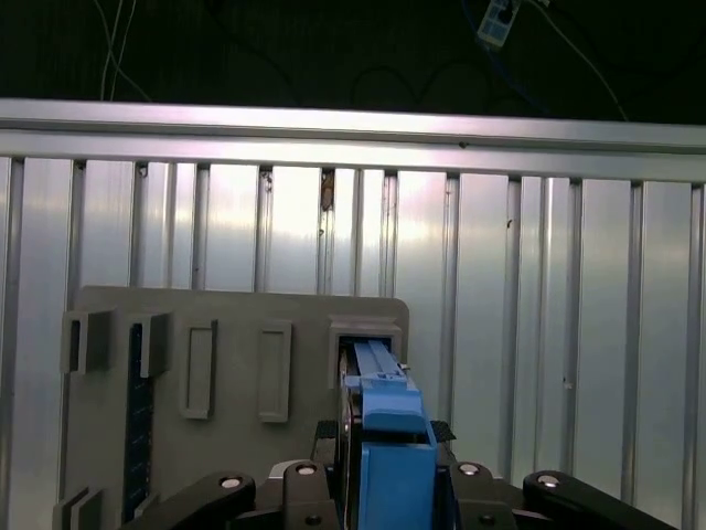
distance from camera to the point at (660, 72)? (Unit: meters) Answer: 1.107 meters.
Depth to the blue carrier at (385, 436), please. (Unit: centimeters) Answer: 13.4 centimeters.
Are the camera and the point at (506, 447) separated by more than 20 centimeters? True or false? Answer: True.
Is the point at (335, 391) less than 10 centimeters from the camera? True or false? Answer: False.
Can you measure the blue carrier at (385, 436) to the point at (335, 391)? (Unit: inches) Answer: 5.1 inches.
